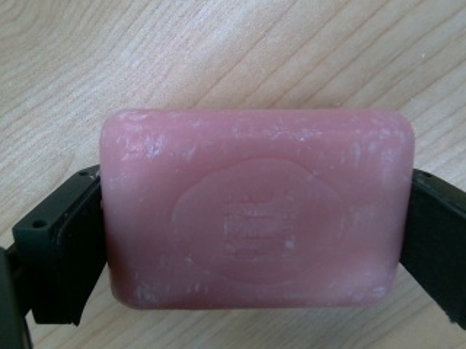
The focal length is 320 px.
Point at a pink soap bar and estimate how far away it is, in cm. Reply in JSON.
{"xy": [255, 197], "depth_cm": 6.6}
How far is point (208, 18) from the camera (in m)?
0.093
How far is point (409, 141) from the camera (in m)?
0.066
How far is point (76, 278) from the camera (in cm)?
7.0
